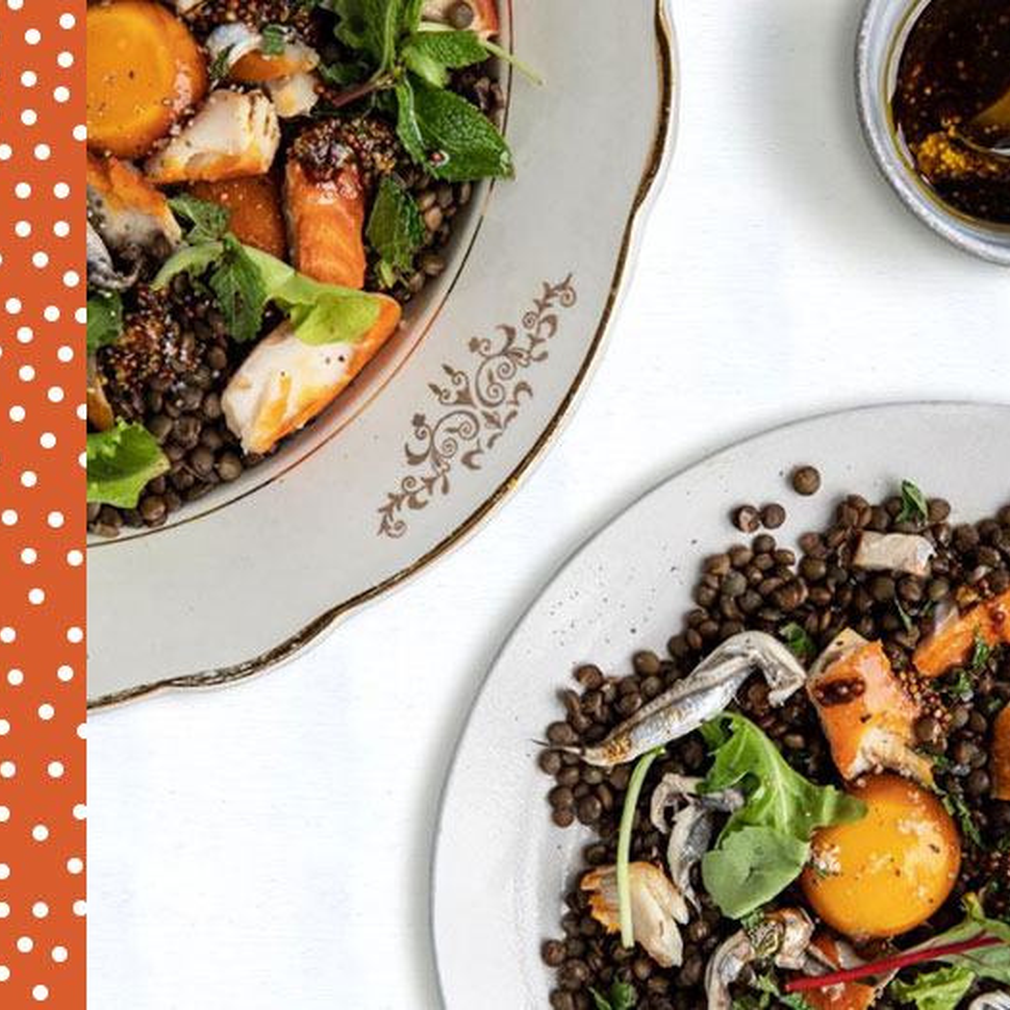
Planning a pinch grasp: is the egg yolk near (x=883, y=860) narrower than the 5.5 centimetres finger gap? (Y/N) Y
From the camera, how far is the egg yolk near (x=883, y=860) in cm? 53.5 centimetres
